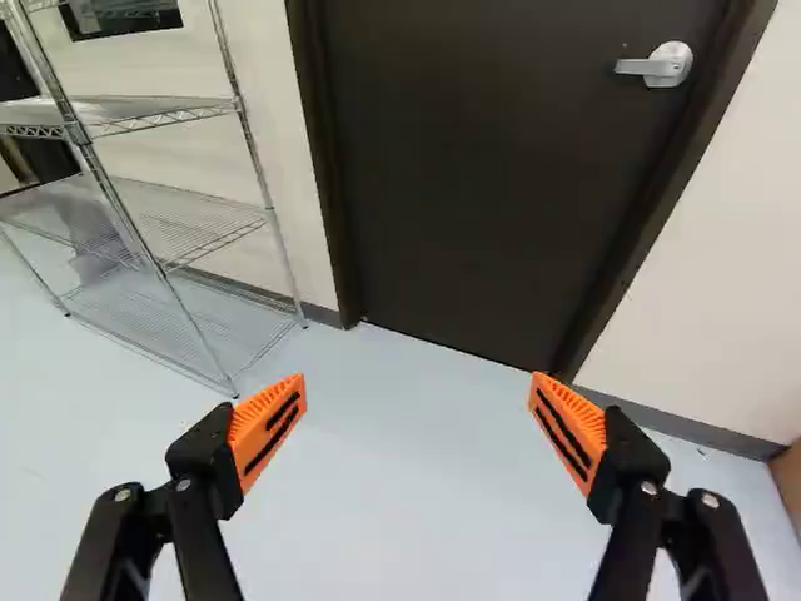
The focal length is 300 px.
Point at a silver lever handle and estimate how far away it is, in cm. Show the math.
Position in the image: (656, 64)
Opposite edges: (650, 54), (663, 88)
Span in pixels = √((663 − 650)² + (88 − 54)²) = 36 px
True span ≈ 7.3 cm
Depth = focal length × true span ÷ span in pixels = 300 × 7.3 ÷ 36 = 60.8 cm
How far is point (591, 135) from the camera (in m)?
0.723
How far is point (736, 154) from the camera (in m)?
0.586
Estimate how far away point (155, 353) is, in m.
1.232
